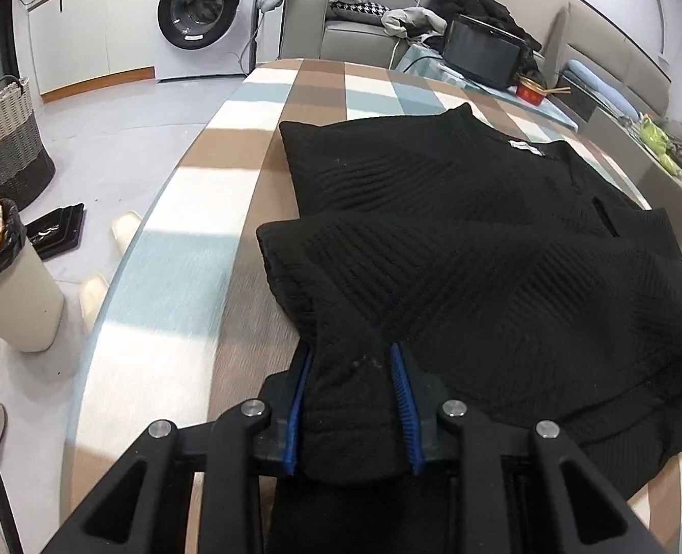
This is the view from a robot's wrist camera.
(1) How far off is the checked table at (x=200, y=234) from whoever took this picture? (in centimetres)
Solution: 19.5 centimetres
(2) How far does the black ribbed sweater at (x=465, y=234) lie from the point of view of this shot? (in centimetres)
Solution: 17.7 centimetres
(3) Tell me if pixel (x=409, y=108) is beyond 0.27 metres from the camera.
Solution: yes
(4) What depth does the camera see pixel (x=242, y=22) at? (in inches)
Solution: 51.8 inches
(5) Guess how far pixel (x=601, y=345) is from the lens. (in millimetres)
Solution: 157 millimetres
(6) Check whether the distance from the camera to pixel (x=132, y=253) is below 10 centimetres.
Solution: no
